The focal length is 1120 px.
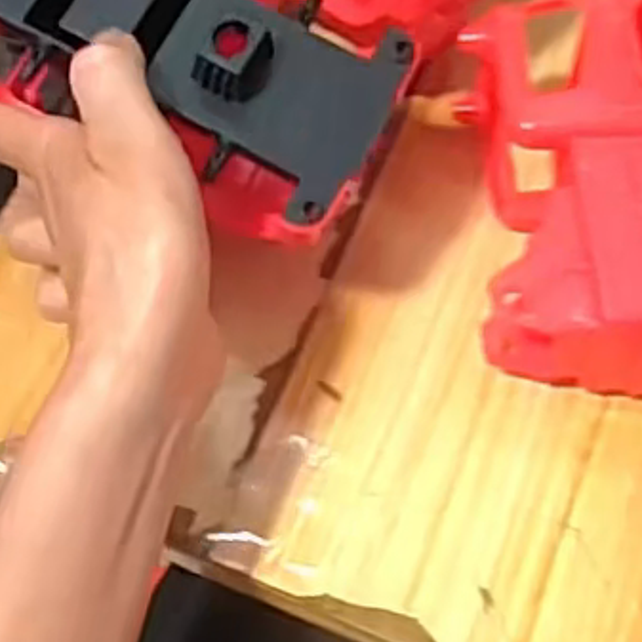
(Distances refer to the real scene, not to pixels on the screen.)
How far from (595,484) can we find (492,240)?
100 millimetres

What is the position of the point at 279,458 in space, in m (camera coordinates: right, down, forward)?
(-0.015, 0.049, 0.399)

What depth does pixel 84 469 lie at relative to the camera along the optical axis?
0.975 ft

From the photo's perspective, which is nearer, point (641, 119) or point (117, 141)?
point (117, 141)

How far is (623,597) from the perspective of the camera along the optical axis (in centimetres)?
38.2

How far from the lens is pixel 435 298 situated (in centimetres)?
42.8

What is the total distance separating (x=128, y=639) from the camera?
0.312 meters

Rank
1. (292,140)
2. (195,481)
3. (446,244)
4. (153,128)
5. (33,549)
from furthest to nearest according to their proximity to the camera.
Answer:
(446,244) → (195,481) → (292,140) → (153,128) → (33,549)

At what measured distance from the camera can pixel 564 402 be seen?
412 mm

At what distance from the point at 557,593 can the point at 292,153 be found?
170mm

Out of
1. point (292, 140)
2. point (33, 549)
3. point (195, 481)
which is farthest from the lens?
point (195, 481)

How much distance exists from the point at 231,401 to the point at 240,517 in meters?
0.043

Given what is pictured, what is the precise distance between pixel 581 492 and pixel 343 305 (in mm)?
108

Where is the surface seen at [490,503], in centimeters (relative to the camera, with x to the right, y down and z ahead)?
(5.8, 6.3, 39.5)

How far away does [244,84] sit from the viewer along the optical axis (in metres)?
0.356

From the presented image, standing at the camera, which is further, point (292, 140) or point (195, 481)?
point (195, 481)

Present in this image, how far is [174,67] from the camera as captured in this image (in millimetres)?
355

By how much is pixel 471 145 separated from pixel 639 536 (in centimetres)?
16.4

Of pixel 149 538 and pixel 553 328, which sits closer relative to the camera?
pixel 149 538

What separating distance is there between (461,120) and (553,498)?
0.157 m

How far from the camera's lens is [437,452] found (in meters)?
0.402

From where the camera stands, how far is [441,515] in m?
0.392

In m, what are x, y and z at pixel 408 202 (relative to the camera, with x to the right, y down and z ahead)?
(0.035, -0.047, 0.448)
